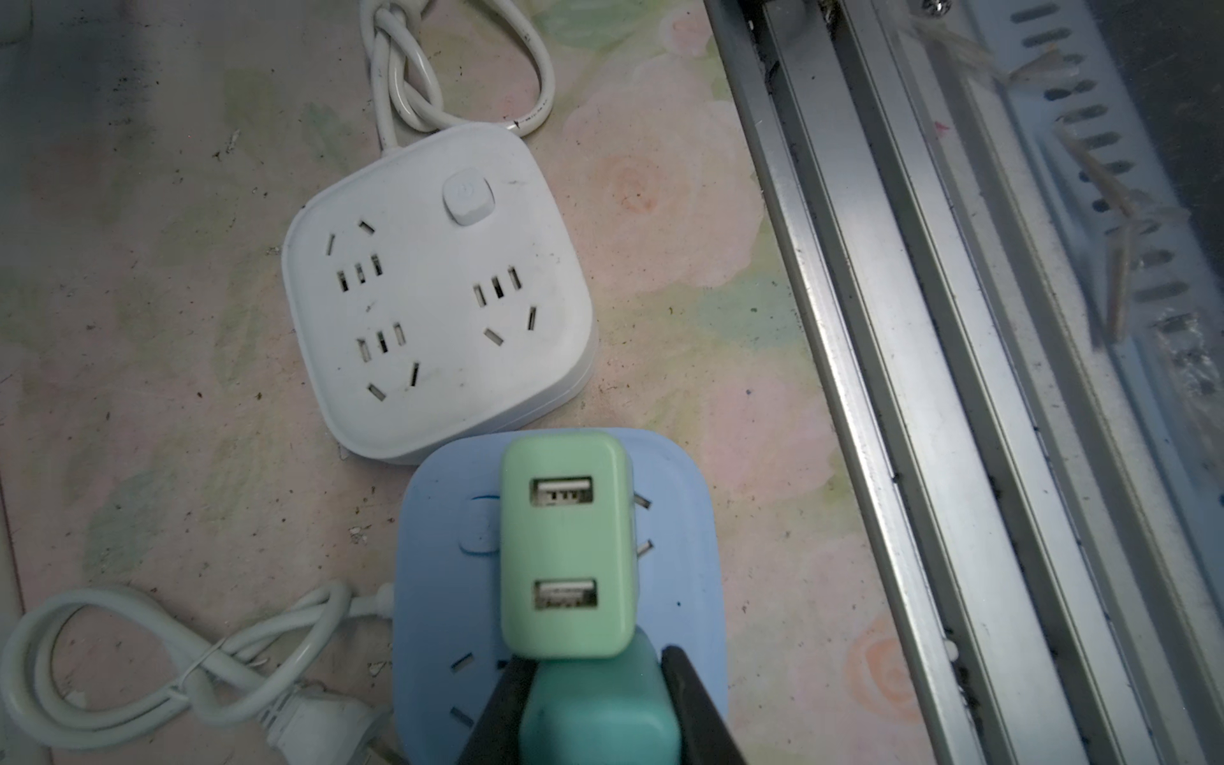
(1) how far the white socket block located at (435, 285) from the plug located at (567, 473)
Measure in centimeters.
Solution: I get 9.2 cm.
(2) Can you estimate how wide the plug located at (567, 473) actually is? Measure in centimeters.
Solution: Close to 2.6 cm.
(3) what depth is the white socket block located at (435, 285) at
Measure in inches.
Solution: The camera is 5.6 in from the white socket block located at (435, 285).
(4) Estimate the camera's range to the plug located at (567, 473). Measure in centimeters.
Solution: I'd say 8.4 cm.
